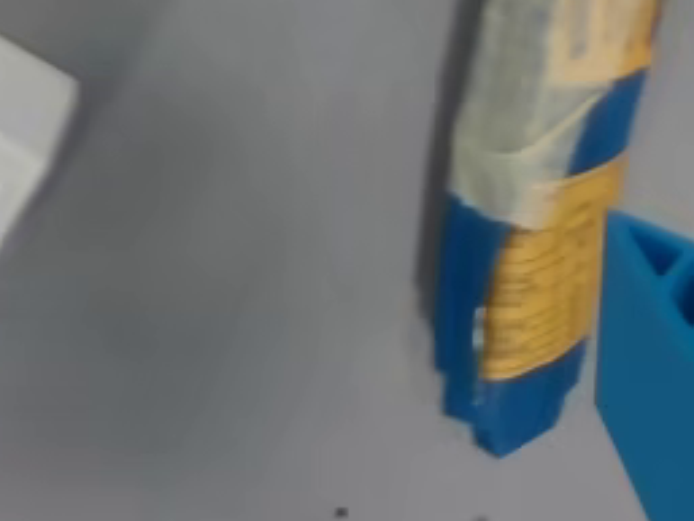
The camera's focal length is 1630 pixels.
[request] How far does the camera sit from the surface at (66, 74) in cm?
[reply] About 35.8 cm
[request] How far does the camera sit from the surface at (322, 336) in cm?
[reply] About 39.4 cm
[request] How far does the camera sit from the surface at (152, 336) in cm?
[reply] About 39.1 cm
[request] How far does the camera sit from the surface at (476, 198) in cm?
[reply] About 34.9 cm
[request] How far does the camera sit from the surface at (374, 327) in cm?
[reply] About 39.3 cm
[request] How far does the camera sit from the surface at (360, 363) in cm?
[reply] About 39.8 cm
[request] Compute the depth of the surface at (90, 476) in camera coordinates. (Unit: cm)
[reply] About 40.8 cm
